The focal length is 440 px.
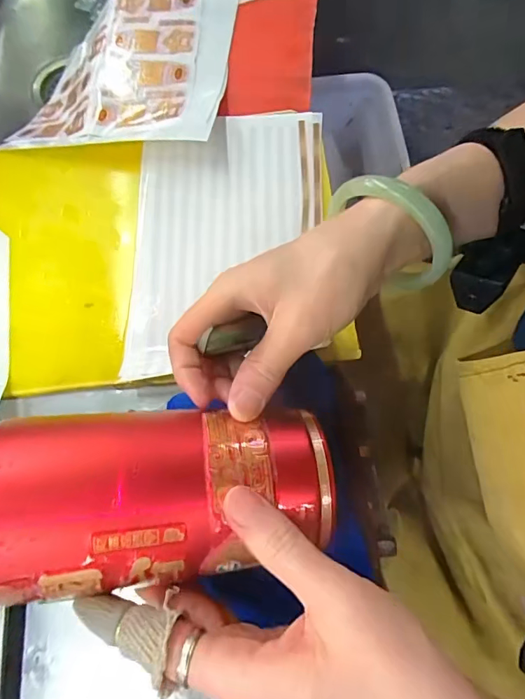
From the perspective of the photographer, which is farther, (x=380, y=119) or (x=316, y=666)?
(x=380, y=119)

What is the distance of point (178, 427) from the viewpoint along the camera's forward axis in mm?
240

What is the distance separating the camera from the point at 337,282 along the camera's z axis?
0.710 ft

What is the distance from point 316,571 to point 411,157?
1201 millimetres

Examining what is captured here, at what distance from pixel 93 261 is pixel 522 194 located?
32.4cm

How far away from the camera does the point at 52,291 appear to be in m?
0.368

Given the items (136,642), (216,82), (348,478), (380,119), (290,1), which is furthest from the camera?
(380,119)

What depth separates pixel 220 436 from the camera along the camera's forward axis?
0.222 metres

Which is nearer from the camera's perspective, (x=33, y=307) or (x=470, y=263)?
(x=470, y=263)

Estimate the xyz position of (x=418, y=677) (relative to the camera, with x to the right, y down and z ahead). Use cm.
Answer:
(5.5, 11.5, 16.9)

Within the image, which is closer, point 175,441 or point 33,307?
point 175,441

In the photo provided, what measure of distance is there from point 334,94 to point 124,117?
0.728m

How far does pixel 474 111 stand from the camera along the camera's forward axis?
1.151 metres

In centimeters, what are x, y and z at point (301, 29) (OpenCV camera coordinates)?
(4.0, -33.0, 43.0)

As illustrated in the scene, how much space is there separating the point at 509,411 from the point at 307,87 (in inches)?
14.20

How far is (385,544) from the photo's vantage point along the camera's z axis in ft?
0.911

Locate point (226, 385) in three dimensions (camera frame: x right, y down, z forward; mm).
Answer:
(-22, 21, 263)

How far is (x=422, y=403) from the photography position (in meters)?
0.423

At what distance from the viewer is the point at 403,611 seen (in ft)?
0.610

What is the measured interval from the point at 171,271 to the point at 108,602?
0.241 meters

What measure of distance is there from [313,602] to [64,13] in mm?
792

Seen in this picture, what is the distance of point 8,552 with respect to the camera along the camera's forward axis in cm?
18.8

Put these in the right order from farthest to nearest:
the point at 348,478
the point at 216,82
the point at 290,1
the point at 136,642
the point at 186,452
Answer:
the point at 290,1 > the point at 216,82 > the point at 348,478 > the point at 186,452 > the point at 136,642
